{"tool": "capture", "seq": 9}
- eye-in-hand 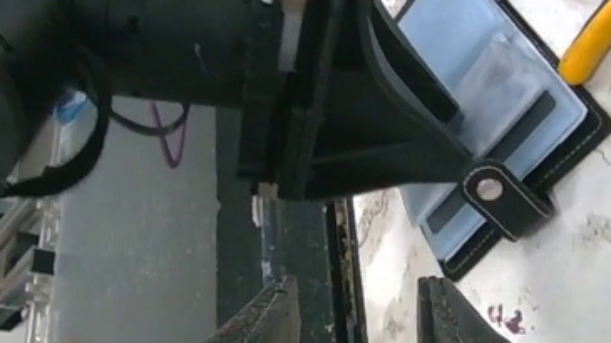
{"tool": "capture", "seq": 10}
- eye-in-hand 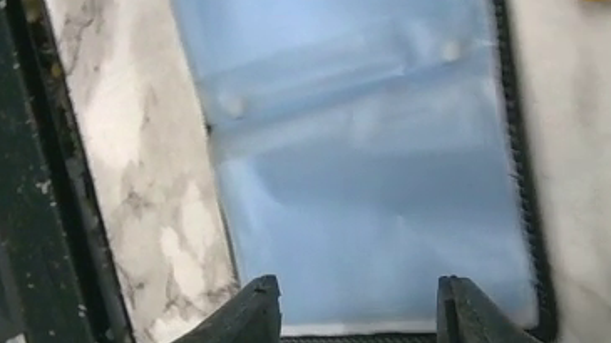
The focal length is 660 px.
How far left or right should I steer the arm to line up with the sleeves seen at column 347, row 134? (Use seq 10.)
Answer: left 0.2 inches
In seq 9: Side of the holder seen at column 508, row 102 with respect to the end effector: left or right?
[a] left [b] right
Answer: [b]
